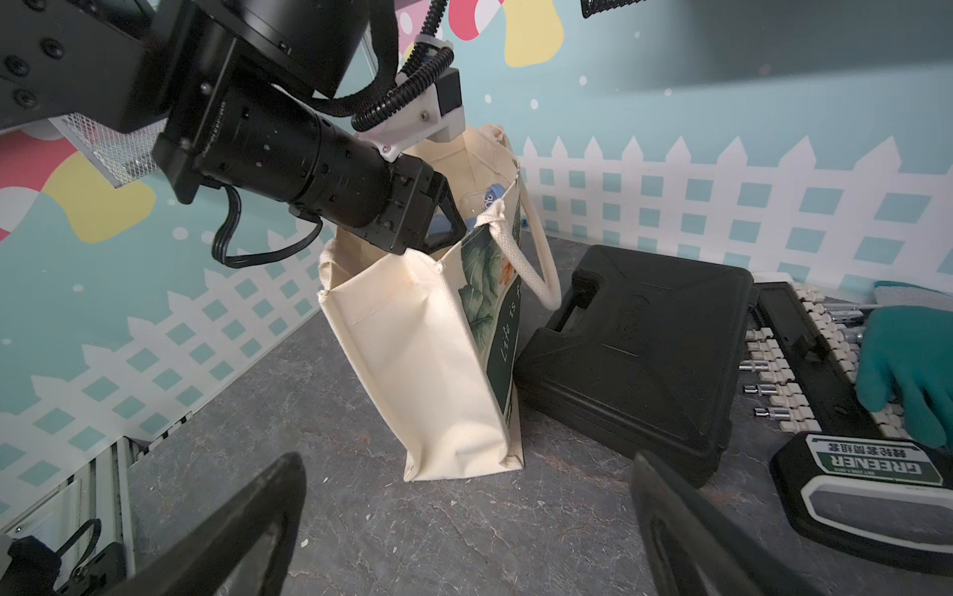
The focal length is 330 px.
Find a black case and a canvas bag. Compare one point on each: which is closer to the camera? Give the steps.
Black case: at (633, 375), depth ≈ 32.0 cm
Canvas bag: at (422, 315), depth ≈ 25.7 cm
Depths: 25.7 < 32.0
Closer: canvas bag
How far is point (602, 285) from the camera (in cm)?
41.4
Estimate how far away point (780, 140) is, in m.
0.38
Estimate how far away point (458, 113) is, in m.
0.26
